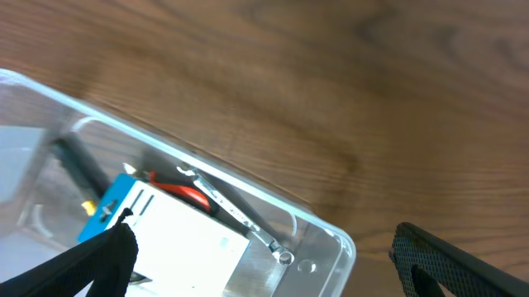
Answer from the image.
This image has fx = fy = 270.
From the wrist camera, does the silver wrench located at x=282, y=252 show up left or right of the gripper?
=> Right
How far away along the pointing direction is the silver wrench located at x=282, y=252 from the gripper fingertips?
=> 6.3 in
